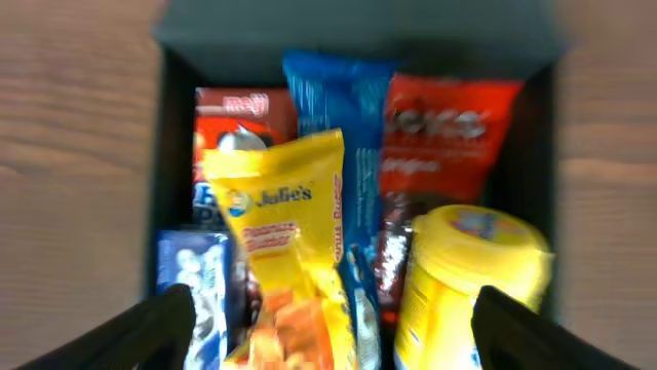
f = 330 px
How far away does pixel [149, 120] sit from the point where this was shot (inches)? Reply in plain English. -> From the lens, pixel [149, 120] is about 9.3 inches away.
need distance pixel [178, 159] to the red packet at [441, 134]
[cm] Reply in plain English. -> Straight-line distance, pixel [178, 159] to the red packet at [441, 134]: 14.4 centimetres.
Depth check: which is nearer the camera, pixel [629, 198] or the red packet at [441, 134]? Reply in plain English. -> Of pixel [629, 198] and the red packet at [441, 134], the lower depth value goes to the red packet at [441, 134].
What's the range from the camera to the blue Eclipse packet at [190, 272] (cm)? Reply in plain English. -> The blue Eclipse packet at [190, 272] has a depth from the camera of 15.2 centimetres.
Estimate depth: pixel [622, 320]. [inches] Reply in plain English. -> The distance between the lens and pixel [622, 320] is 8.8 inches.
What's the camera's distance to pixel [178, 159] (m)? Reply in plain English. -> Pixel [178, 159] is at a depth of 0.174 metres.
